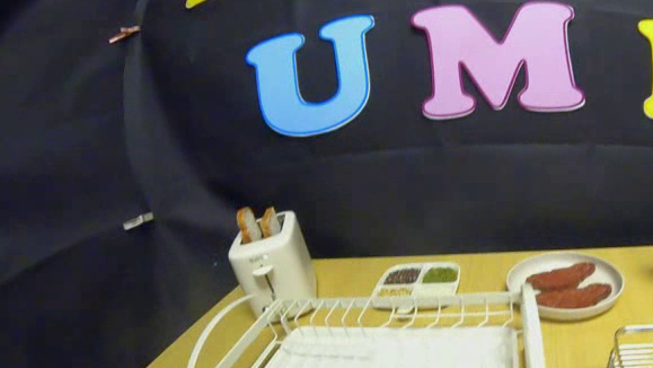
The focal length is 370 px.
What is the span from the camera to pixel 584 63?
622 mm

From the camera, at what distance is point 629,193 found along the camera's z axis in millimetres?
627

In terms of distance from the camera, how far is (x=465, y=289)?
58.9 centimetres

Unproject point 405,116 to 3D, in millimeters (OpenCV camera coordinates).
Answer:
(163, -172, 799)

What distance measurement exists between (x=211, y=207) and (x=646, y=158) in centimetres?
115.0

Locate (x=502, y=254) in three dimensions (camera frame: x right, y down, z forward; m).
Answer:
(0.360, 0.163, 0.685)

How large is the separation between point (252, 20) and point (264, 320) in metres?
0.82

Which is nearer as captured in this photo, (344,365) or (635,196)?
(344,365)

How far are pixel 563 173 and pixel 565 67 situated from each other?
10.99 inches

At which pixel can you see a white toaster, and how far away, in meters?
(272, 262), 0.618 meters

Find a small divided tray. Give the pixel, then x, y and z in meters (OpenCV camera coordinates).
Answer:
(416,282), at (0.165, 0.212, 0.654)

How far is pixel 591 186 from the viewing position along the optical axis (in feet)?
2.18

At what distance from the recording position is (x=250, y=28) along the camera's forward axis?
89.6 centimetres

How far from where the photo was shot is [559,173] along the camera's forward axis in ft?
2.26

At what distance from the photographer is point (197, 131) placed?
1.02m

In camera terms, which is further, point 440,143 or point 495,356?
point 440,143

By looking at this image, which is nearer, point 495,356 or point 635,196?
point 495,356

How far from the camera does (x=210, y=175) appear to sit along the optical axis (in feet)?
3.40

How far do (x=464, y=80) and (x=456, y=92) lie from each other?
0.03 metres
